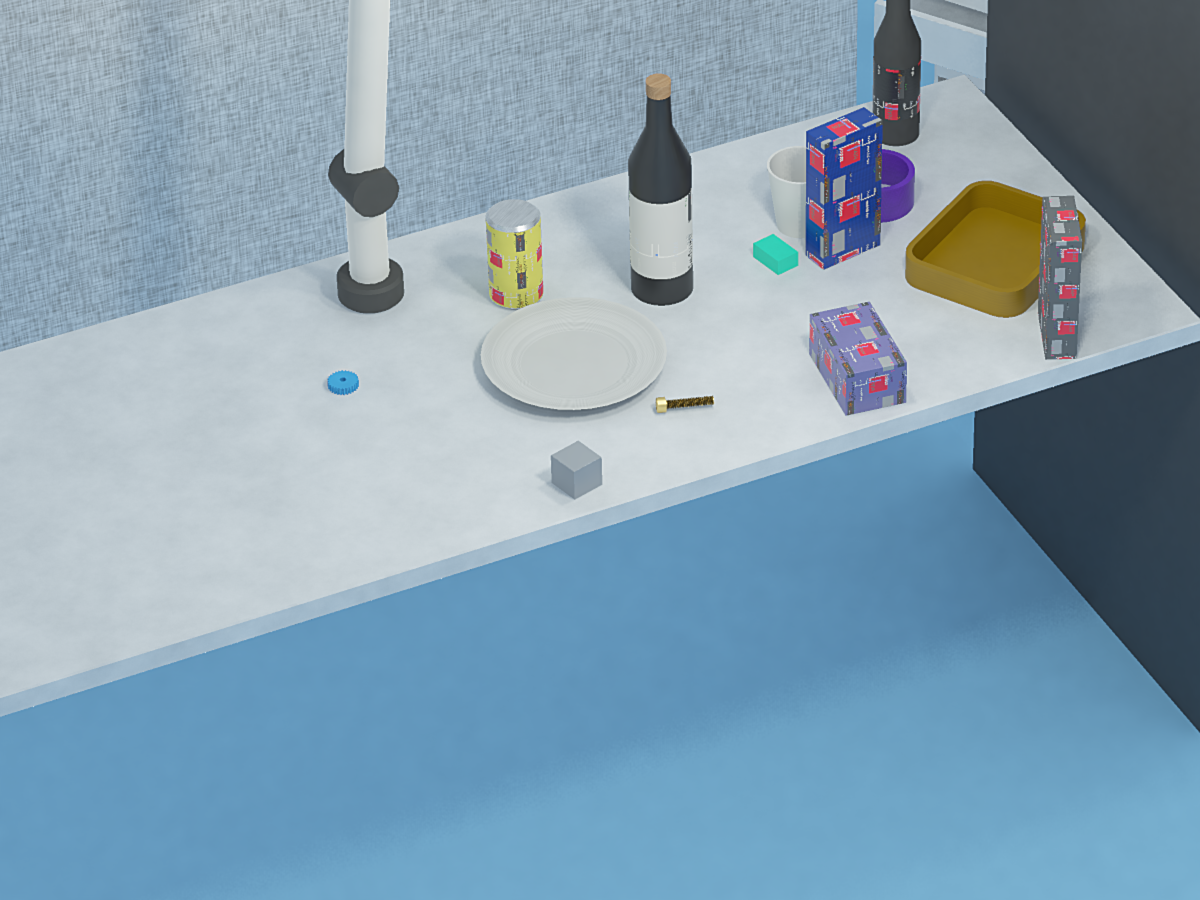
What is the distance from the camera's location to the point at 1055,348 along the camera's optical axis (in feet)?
18.304

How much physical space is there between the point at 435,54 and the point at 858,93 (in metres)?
1.297

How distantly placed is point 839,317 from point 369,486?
598 millimetres

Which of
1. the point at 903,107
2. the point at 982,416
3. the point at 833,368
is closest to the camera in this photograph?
the point at 833,368

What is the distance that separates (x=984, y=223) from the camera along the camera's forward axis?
580.5cm

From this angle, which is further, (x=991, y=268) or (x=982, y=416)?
(x=982, y=416)

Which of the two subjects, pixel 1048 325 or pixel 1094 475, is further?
pixel 1094 475

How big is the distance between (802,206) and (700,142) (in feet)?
2.081

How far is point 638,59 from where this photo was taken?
6241mm

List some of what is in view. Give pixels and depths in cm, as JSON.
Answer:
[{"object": "gear", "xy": [343, 382], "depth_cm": 557.2}, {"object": "bottle", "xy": [660, 204], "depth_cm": 559.9}]

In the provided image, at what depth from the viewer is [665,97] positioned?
18.160ft

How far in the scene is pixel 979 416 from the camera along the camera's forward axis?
6.432 metres

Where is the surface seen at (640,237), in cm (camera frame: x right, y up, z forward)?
(4.8, 25.4, 564.1)

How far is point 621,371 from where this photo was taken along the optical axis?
558.5 centimetres

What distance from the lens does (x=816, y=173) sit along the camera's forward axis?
223.11 inches

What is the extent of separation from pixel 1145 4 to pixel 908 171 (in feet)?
1.262

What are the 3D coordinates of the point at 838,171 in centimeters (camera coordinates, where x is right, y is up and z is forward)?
(28.7, 33.5, 566.5)

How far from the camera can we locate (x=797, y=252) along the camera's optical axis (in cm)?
573.6
